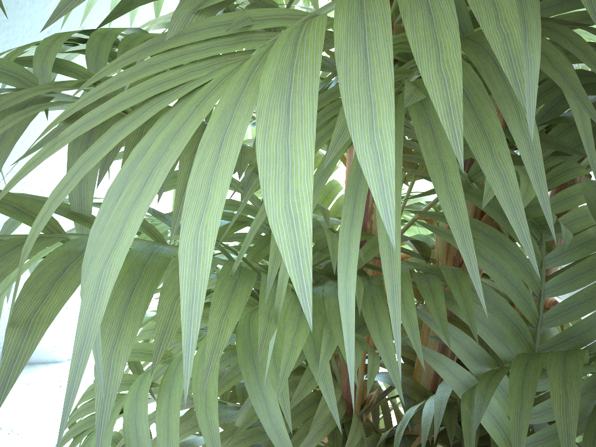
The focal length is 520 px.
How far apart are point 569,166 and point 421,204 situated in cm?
20

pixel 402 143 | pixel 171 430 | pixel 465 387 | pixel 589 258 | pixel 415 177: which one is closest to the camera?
pixel 402 143

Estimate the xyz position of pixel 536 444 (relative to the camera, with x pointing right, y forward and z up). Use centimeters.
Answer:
(14, 31, -13)

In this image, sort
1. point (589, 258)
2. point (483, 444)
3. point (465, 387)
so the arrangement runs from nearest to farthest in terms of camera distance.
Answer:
point (465, 387) < point (589, 258) < point (483, 444)

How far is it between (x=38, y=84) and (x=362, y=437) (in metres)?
0.31

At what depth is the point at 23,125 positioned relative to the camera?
21 cm

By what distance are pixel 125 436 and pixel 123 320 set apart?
0.08m

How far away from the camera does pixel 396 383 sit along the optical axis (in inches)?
10.1

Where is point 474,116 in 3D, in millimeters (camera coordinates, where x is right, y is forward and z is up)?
(66, 192, 40)

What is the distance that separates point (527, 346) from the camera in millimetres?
311

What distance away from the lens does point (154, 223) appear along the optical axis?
0.38 metres

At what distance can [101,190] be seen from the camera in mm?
1483

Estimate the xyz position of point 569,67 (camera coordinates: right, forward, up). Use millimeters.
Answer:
(105, 200, 60)

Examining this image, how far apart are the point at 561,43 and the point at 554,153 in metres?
0.16

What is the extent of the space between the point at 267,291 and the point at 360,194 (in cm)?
6

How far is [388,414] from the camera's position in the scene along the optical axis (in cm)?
45

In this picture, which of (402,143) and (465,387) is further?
(465,387)

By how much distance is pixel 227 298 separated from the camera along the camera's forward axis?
0.71 ft

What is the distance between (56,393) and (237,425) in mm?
1770

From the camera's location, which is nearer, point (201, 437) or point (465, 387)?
point (465, 387)

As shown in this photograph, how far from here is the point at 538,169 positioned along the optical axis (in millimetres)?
193

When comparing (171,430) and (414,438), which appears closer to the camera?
(171,430)

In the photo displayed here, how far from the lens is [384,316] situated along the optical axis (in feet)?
0.90
